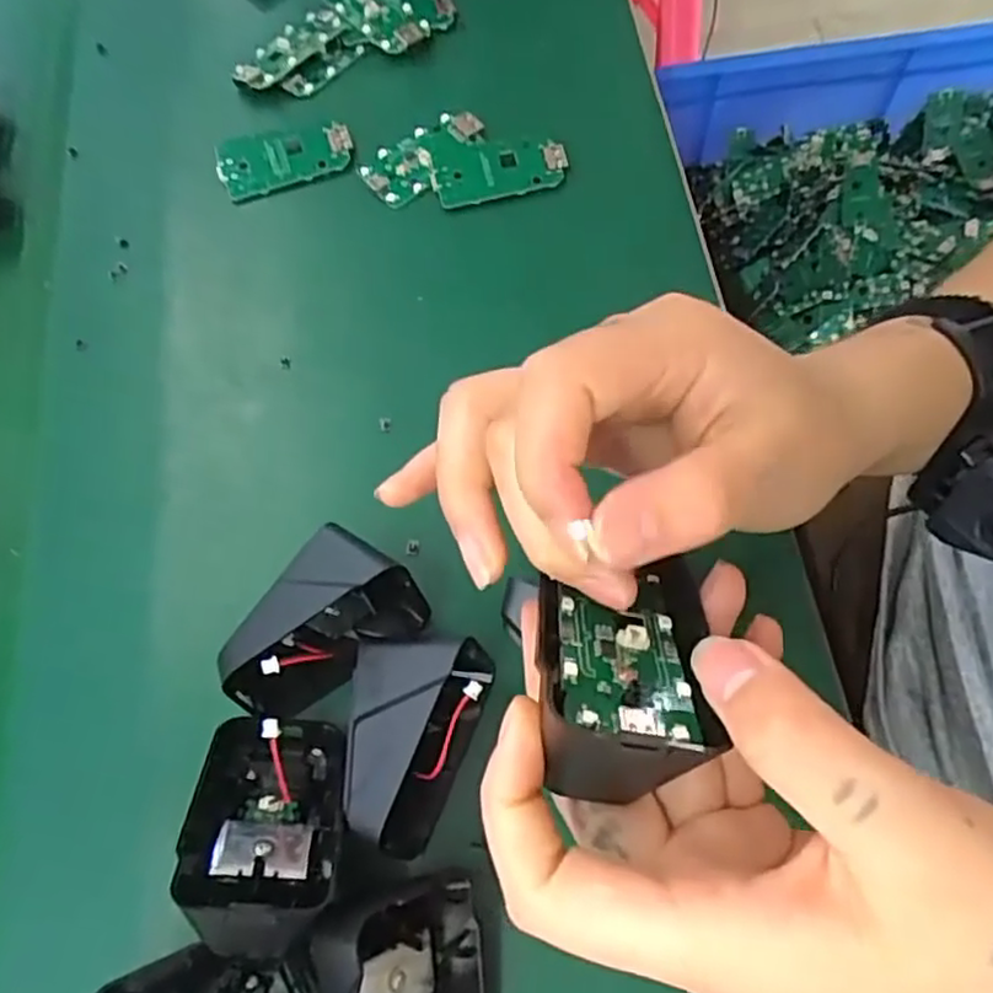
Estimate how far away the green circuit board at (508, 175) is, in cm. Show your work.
Edges: (432, 180), (566, 155)
Real size ≈ 6.5 cm
Apparent size = sqrt((566 - 432)^2 + (180 - 155)^2) = 136 px
Focal length ≈ 800 px
Depth = focal length * real size / apparent size = 800 * 6.5 / 136 = 38.2 cm
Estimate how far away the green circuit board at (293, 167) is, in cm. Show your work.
Edges: (217, 176), (351, 138)
Real size ≈ 6.7 cm
Apparent size = sqrt((351 - 217)^2 + (176 - 138)^2) = 139 px
Depth = focal length * real size / apparent size = 800 * 6.7 / 139 = 38.6 cm
